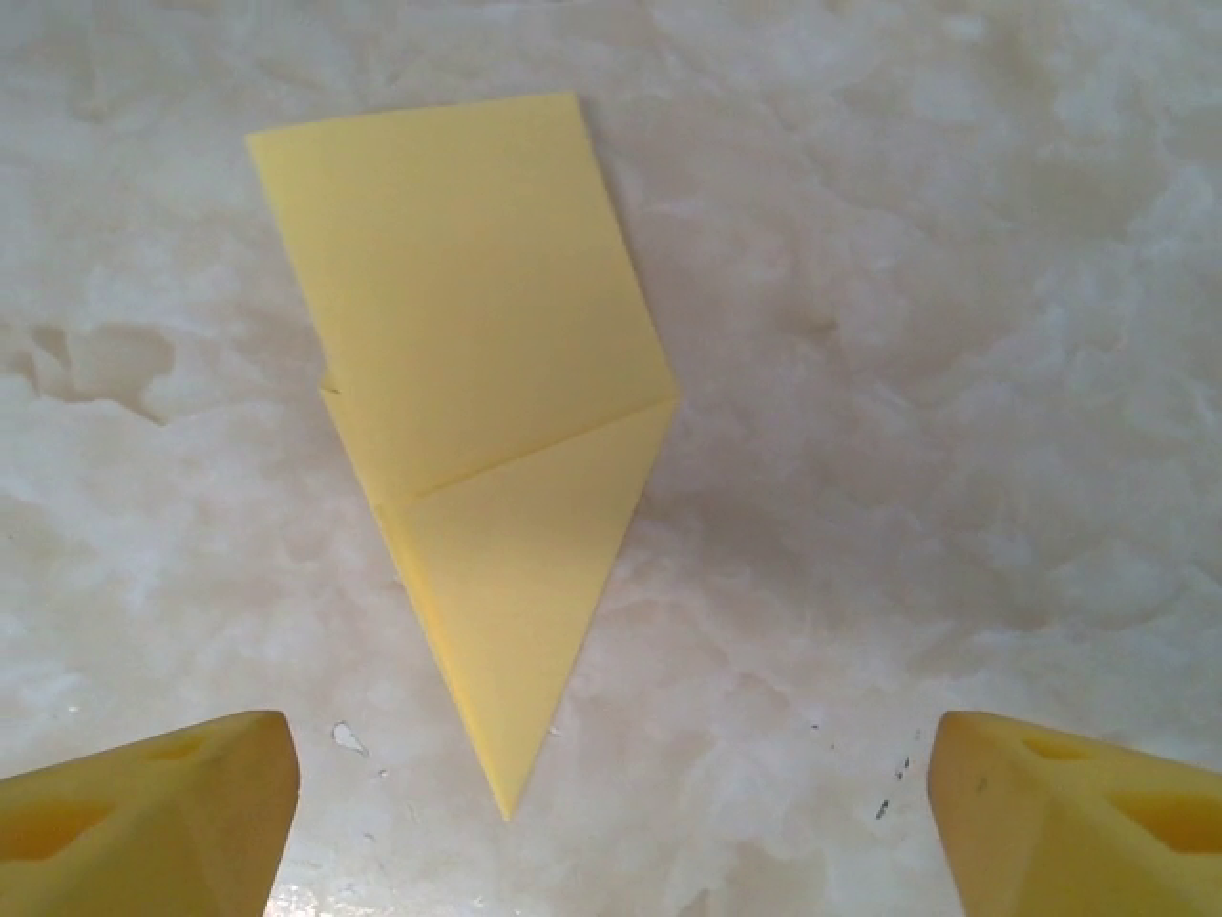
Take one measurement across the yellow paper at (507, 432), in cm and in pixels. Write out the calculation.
True size ~ 9.9 cm
Opposite edges: (362, 482), (671, 376)
Apparent size = sqrt((671 - 362)**2 + (482 - 376)**2) = 327 px
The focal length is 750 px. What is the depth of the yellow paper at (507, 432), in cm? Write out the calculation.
Depth = focal length * true size / apparent size = 750 * 9.9 / 327 = 22.7 cm
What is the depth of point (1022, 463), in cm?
25.3
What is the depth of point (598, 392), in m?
0.234
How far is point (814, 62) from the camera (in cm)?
26.1
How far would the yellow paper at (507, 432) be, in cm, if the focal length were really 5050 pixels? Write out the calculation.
Depth = focal length * true size / apparent size = 5050 * 9.9 / 327 = 152.9 cm
